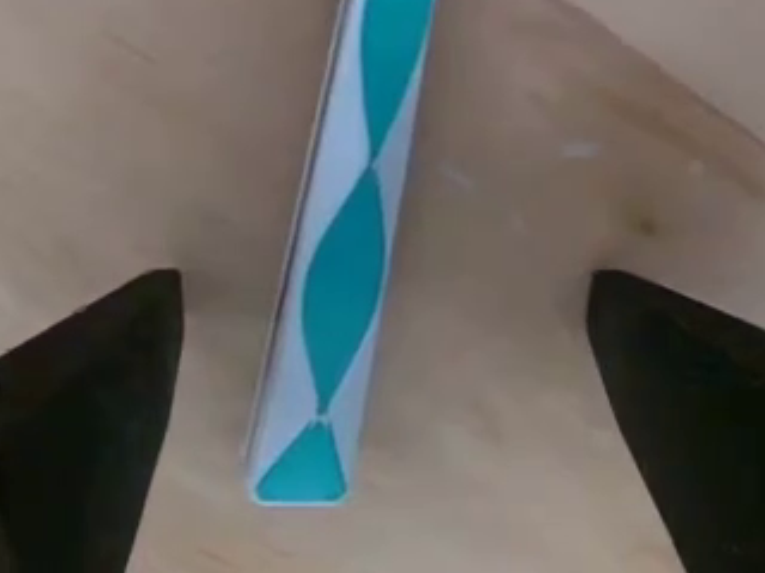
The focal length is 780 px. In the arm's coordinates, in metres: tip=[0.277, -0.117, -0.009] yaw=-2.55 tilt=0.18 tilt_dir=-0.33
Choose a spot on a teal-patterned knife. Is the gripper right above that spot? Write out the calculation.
Teal-patterned knife: pixel (302, 452)
Spot straight below the gripper: (393, 311)
Gap right in the image ~ -0.012 m
Gap up in the image ~ -0.017 m
Image right, in the arm's axes = (cos(yaw), sin(yaw)) = (cos(-2.55), sin(-2.55)) = (-0.830, -0.558)
Image up, in the arm's axes = (-sin(yaw), cos(yaw)) = (0.558, -0.830)
Move = gap right * image right + gap up * image up = -0.012 * (-0.830, -0.558) + (-0.017) * (0.558, -0.830) = (0.000, 0.021) m
Target = tip + move = (0.277, -0.117) + (0.000, 0.021) = (0.277, -0.096) m
Length of the move = sqrt(0.000**2 + 0.021**2) = 0.021 m
Lined up (within 0.02 m)? 0.021 >= 0.02, so no
